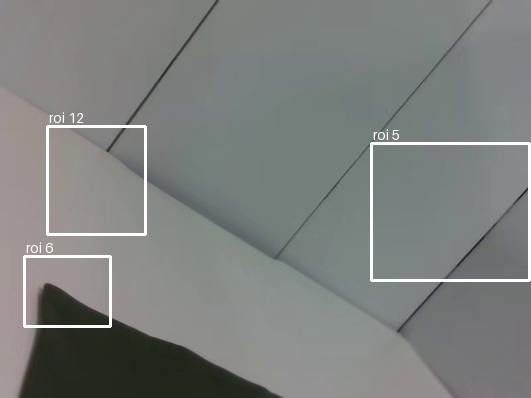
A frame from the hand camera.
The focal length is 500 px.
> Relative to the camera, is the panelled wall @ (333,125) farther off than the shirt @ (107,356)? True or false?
True
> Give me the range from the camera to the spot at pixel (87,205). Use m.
0.628 meters
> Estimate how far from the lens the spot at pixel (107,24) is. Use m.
0.780 meters
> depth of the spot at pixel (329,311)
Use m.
0.959 meters
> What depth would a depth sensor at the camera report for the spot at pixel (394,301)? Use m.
1.146 meters
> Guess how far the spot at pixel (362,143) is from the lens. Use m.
0.976 meters
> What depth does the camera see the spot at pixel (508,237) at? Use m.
1.079 meters
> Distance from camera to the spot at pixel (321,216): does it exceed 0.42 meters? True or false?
True
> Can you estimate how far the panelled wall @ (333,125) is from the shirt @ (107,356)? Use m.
0.658 meters
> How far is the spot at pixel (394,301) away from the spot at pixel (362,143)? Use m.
0.393 meters
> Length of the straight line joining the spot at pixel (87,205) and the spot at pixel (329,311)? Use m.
0.519 meters
